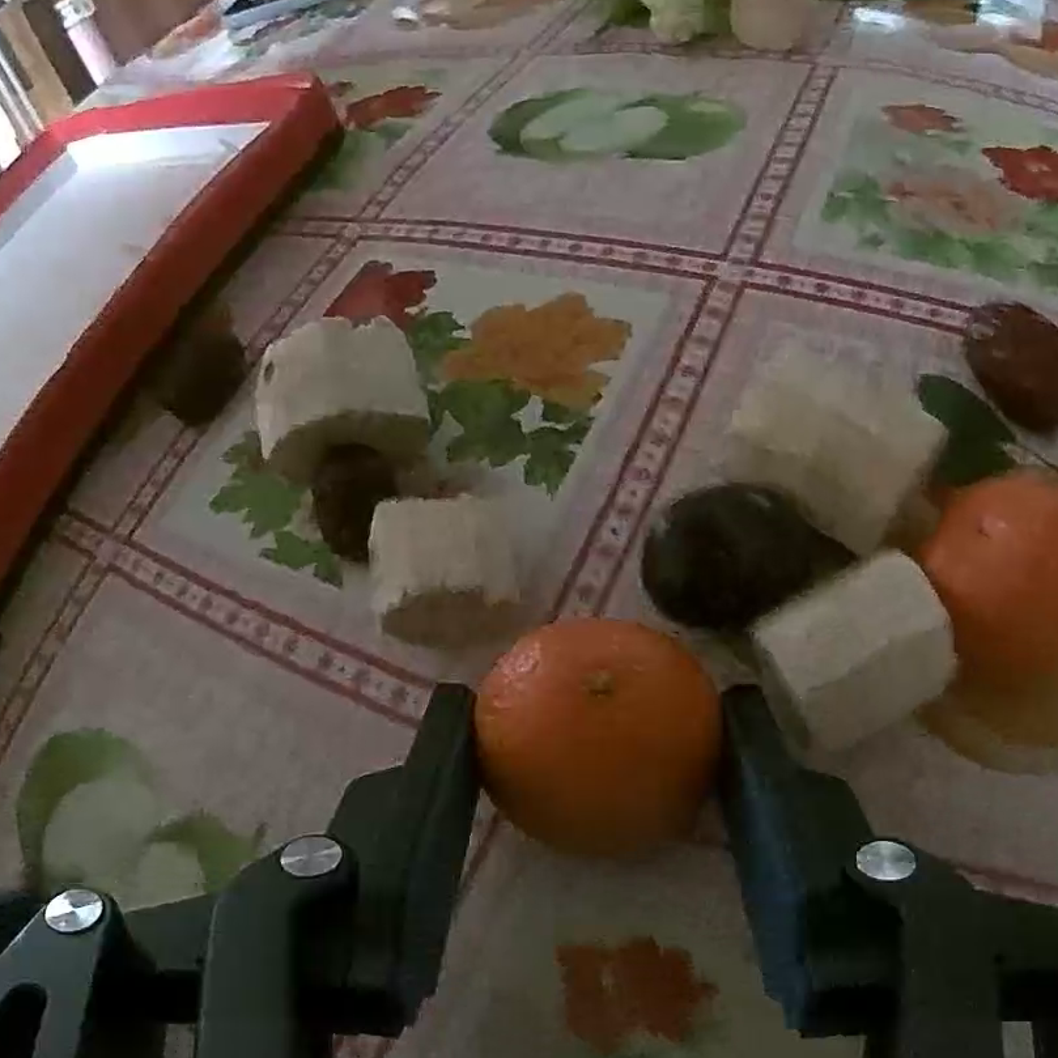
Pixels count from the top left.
true width of the orange at x=598, y=716 (cm): 3.4
true distance the orange at x=598, y=716 to the small dark fruit at x=351, y=480 (cm): 7.3
foreground pick, the small dark fruit at x=351, y=480 vs the orange at x=598, y=716: orange
